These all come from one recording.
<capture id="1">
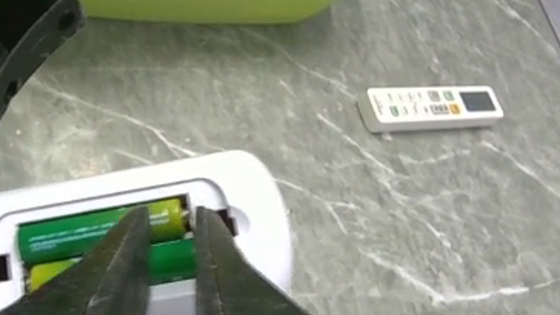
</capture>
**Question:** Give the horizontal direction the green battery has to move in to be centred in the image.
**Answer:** Right.

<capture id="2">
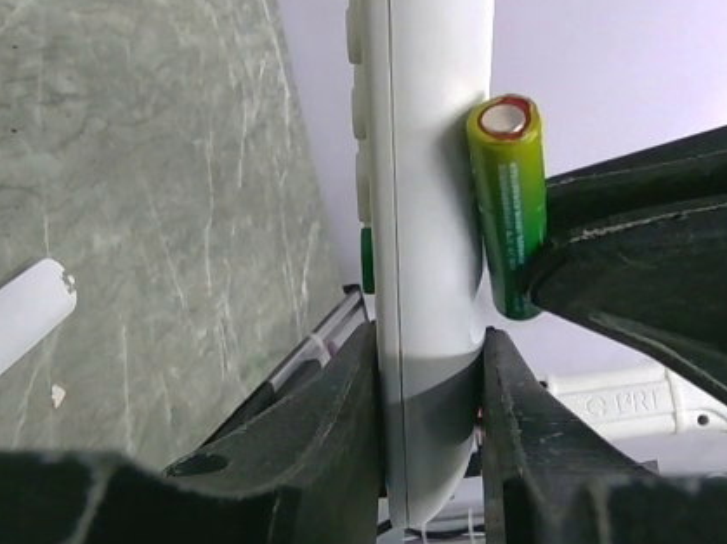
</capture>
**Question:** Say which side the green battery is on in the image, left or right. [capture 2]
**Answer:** Right.

